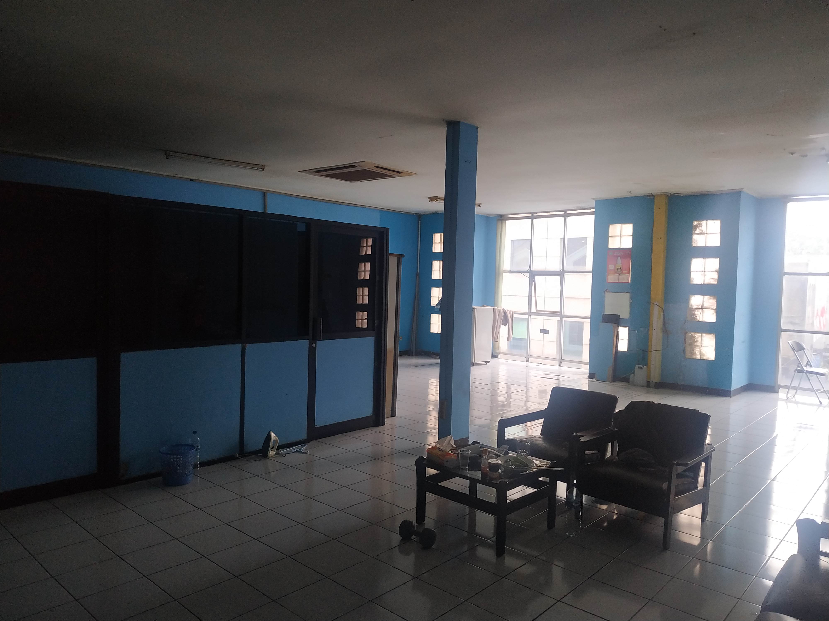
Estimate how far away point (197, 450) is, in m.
4.375
